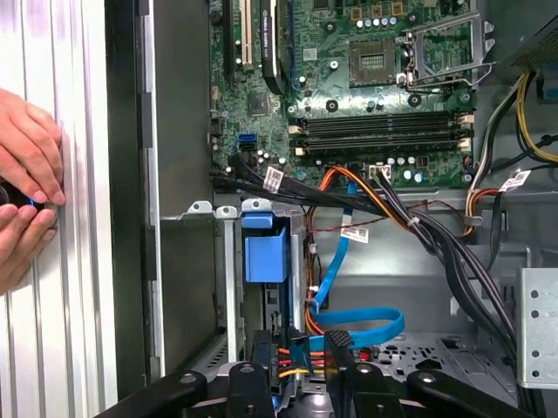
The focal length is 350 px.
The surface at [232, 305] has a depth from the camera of 20.5 cm.
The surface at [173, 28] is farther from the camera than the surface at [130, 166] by 5.9 cm.
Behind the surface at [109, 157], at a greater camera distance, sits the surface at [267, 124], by 14.4 cm.
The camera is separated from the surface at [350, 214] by 28.7 cm.
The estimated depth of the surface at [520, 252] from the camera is 30.9 cm.
